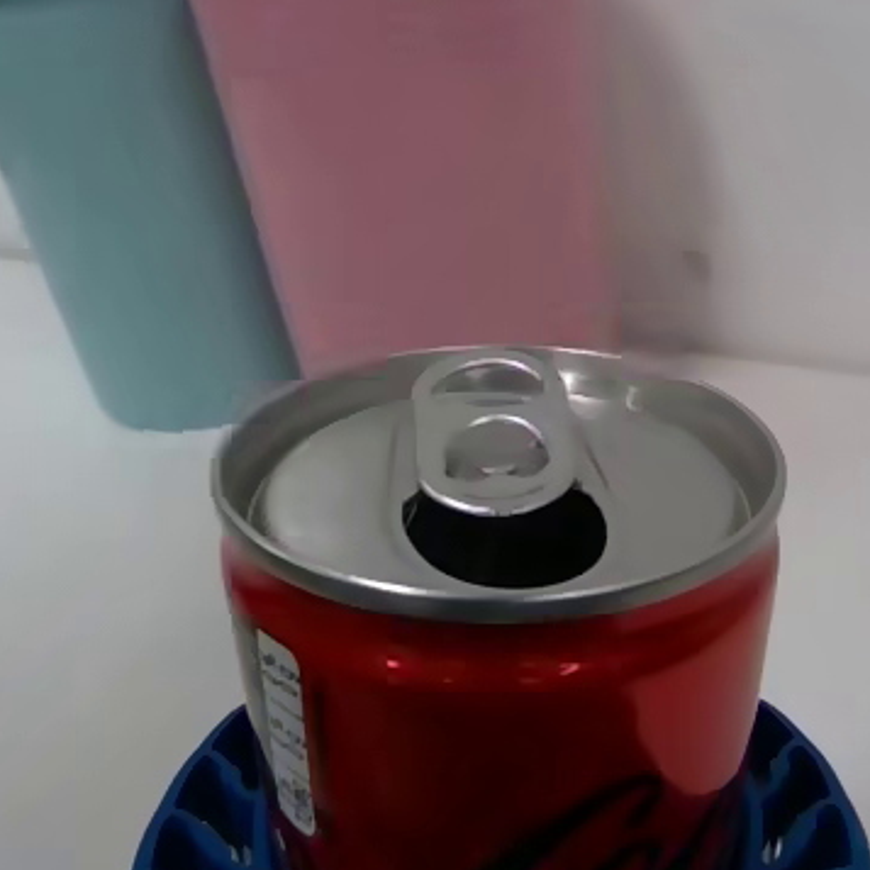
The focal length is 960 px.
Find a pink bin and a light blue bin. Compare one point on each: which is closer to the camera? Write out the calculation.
Pink bin: pixel (396, 132), depth ~ 33.8 cm
Light blue bin: pixel (103, 113), depth ~ 41.2 cm
Compare the depths: 33.8 < 41.2
Closer to the camera: pink bin
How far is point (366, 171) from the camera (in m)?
0.35
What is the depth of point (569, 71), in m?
0.35
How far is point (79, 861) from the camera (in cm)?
28.6
